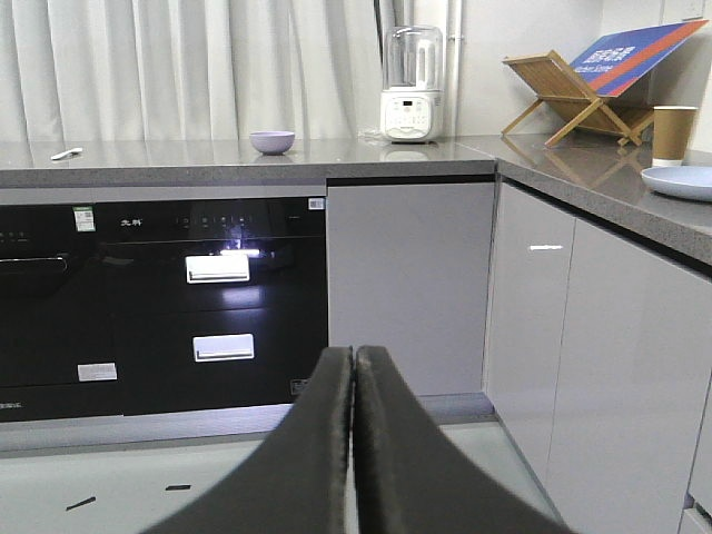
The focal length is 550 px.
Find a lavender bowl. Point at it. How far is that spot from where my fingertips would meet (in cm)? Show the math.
Where the fingertips would meet: at (355, 388), depth ~ 12.0 cm
Lavender bowl: at (273, 141), depth ~ 153.2 cm
Ahead = object depth - fingertip depth = 153.2 - 12.0 = 141.2 cm
Right of the fingertips ~ -22.7 cm
Down from the fingertips ~ -32.9 cm
Total distance = sqrt(ahead**2 + right**2 + down**2) = sqrt(141.2**2 + (-22.7)**2 + (-32.9)**2) = 146.7 cm
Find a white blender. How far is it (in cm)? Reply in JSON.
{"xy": [412, 83], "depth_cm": 182.3}
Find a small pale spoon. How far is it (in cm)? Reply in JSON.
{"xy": [68, 152], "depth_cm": 157.8}
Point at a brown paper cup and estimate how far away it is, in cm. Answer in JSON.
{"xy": [672, 135], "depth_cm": 123.0}
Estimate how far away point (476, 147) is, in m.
1.685
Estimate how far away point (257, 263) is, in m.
1.499
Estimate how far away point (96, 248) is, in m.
1.438
